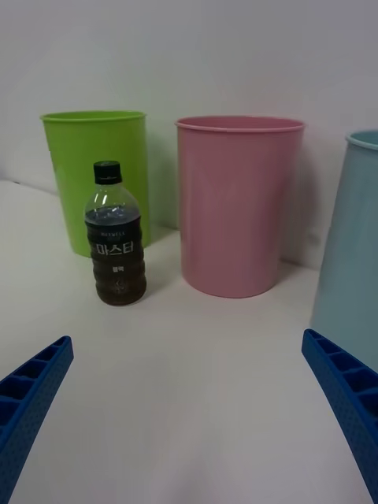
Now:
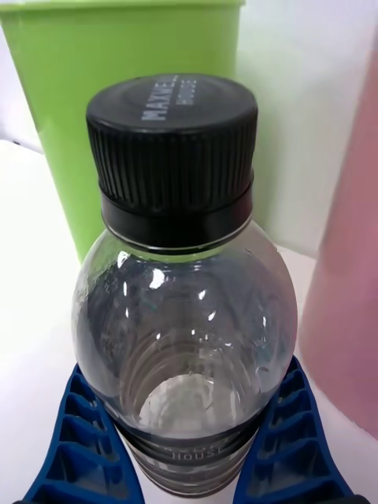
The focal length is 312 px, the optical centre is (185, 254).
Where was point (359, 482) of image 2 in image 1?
[191, 302]
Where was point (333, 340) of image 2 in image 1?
[184, 250]
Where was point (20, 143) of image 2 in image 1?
[20, 183]
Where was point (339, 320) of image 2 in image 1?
[183, 239]
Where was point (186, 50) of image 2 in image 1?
[117, 134]
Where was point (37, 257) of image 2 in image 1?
[40, 240]
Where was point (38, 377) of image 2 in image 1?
[48, 282]
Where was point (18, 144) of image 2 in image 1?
[18, 183]
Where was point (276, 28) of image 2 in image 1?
[167, 121]
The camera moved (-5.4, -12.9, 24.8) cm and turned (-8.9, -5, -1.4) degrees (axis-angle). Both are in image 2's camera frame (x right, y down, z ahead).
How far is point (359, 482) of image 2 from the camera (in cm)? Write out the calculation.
Match in image 1: (191, 302)
Lens distortion: too large to triangulate
Depth ≈ 17.4 cm
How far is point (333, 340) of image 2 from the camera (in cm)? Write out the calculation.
Match in image 1: (184, 250)
Lens distortion: small
Corrected for the turn = (184, 250) rotated by (8.9, 5, 1.4) degrees = (212, 201)
Shift in y = 201 − 340 = -139 px
Pixels from centre = 201 − 254 = -53 px
Depth = (focal length × move down − pixels from centre × move ahead) ÷ shift = (312 × (-12.9) − (-53) × 24.8) ÷ (-139) = (-4024.8 − (-1314.4)) ÷ (-139) = -2710.4 ÷ (-139) = 19.5 cm
